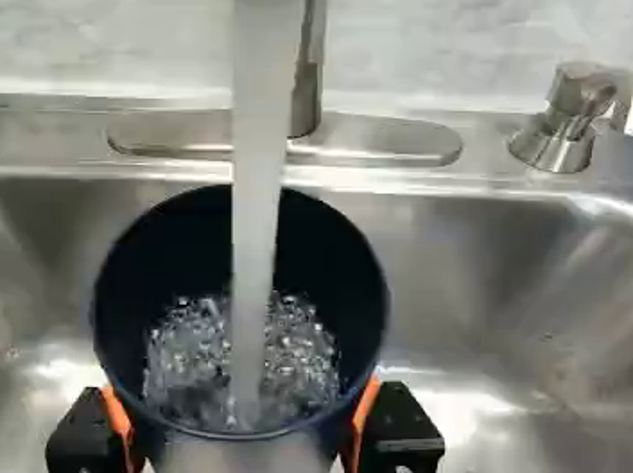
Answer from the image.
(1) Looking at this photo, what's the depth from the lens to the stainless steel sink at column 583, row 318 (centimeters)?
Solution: 35.0cm
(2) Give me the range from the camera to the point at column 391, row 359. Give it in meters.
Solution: 0.413m
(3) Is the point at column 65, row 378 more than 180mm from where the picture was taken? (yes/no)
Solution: Yes
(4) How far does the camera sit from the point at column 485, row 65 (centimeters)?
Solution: 39.0cm
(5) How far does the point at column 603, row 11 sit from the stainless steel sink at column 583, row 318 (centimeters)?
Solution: 22.6cm
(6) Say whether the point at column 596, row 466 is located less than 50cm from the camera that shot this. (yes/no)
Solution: Yes
